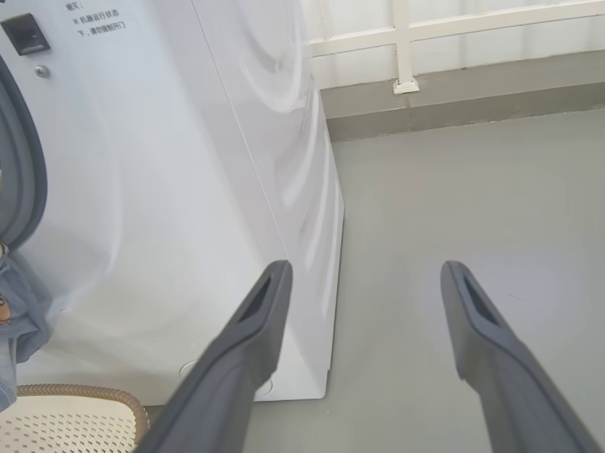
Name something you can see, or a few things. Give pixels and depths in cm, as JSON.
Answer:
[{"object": "grey-blue gasket", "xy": [9, 127], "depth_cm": 26.9}, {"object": "washing machine", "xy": [187, 166], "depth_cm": 24.8}]

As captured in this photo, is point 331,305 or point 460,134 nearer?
point 331,305

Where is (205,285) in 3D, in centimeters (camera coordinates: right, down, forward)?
(-8.0, 4.8, 32.5)

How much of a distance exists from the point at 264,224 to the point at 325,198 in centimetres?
25.1

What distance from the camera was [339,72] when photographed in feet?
3.157

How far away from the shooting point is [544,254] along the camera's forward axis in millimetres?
534

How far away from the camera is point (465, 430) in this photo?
39.2cm

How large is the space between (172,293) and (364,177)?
0.557 metres

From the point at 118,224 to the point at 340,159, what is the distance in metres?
0.664

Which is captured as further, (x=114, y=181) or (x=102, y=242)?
(x=102, y=242)

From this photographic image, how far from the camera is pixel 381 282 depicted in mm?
581

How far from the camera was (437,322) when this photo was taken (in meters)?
0.500

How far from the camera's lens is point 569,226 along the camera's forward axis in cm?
55.9

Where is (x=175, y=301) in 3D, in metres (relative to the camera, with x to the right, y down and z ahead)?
(-0.110, 0.065, 0.345)

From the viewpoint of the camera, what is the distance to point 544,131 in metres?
0.777

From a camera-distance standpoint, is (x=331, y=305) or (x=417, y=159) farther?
(x=417, y=159)

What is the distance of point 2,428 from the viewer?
46.5 cm

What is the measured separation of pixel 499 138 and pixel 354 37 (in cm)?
40.4
